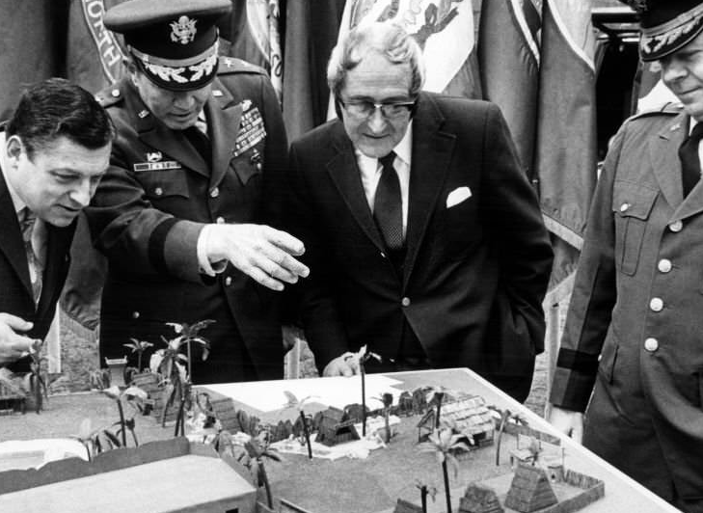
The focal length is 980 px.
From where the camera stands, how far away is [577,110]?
539cm

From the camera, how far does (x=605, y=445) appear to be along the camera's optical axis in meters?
3.47

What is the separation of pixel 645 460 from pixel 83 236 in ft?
10.0

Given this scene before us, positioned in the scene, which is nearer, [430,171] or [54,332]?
[430,171]

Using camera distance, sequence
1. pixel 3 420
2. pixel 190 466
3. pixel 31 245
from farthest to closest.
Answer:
pixel 31 245
pixel 3 420
pixel 190 466

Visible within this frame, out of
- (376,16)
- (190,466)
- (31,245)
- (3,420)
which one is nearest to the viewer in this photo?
(190,466)

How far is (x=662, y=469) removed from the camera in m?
3.31

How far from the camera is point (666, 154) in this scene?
3.41m

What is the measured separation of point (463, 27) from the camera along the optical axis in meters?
5.31

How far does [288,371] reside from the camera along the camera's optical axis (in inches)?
234

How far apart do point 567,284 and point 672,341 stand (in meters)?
2.27

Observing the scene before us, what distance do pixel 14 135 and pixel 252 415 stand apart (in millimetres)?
1293

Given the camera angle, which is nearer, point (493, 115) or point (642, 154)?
point (642, 154)

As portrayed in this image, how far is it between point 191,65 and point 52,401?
4.55 feet

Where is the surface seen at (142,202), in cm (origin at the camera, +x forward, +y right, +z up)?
(389, -83, 21)

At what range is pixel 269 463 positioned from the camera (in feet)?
9.06

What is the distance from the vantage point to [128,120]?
3960 mm

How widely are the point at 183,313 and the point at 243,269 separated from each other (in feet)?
2.93

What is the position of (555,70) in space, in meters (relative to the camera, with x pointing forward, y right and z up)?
(5.38, 1.12, 1.02)

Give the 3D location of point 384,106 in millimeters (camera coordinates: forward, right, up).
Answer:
(3760, 126, 576)

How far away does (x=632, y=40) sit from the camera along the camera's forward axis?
5.85 m

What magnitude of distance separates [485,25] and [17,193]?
2.88 meters
